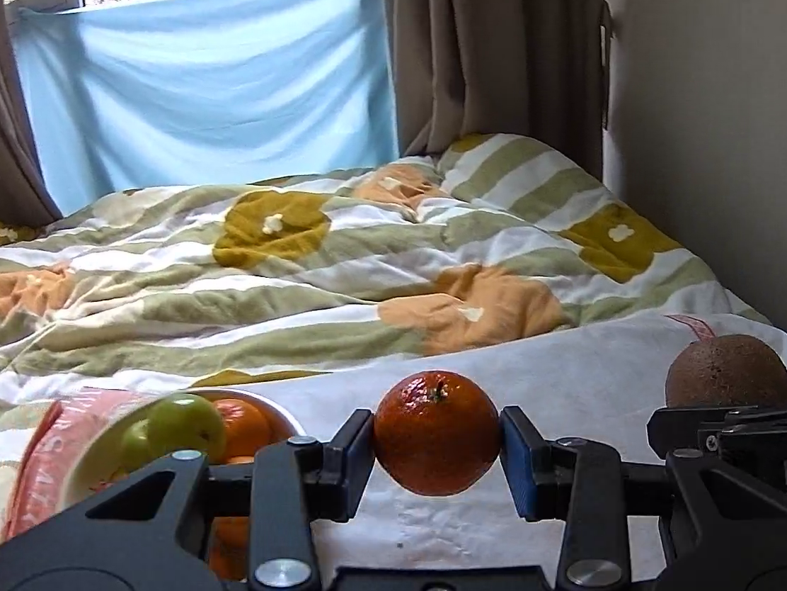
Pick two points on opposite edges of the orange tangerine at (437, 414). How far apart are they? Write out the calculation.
Physical size ≈ 3.5 cm
Edge pixels: (437, 370), (437, 496)
Size in the image = 496 − 370 = 126 px
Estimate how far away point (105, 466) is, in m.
0.34
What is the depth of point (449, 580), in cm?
6.3
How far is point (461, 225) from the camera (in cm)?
99.3
